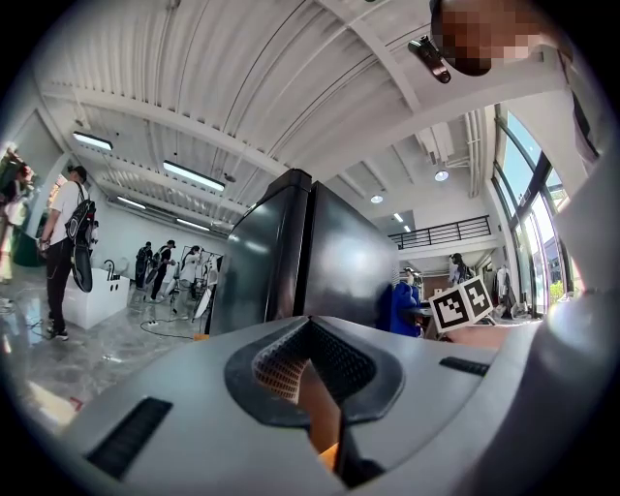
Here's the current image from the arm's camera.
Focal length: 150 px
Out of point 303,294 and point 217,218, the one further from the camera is point 217,218.
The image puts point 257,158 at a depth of 197.1 cm.
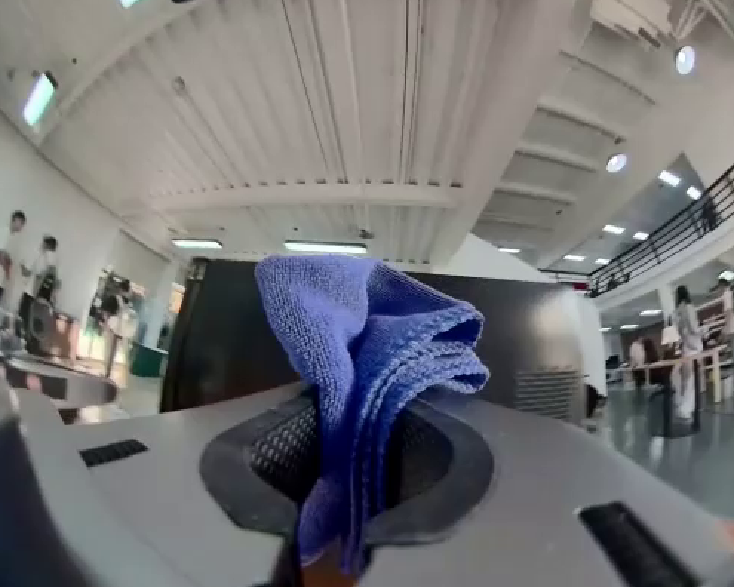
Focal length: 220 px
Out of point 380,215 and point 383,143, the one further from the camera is point 380,215.
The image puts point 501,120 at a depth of 122.1 cm.
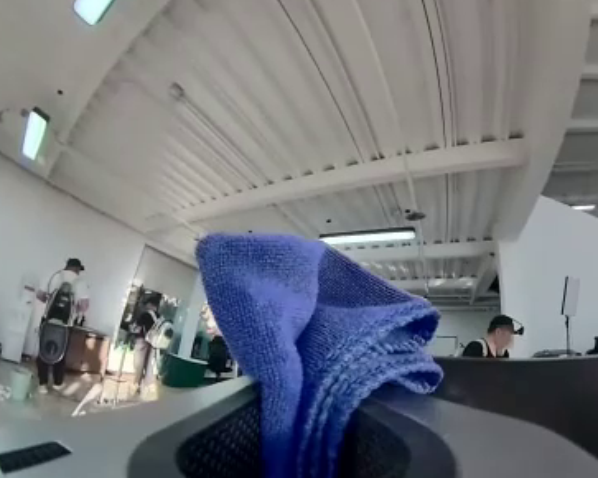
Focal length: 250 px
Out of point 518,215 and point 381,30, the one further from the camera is point 518,215.
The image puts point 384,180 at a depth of 225.8 cm.
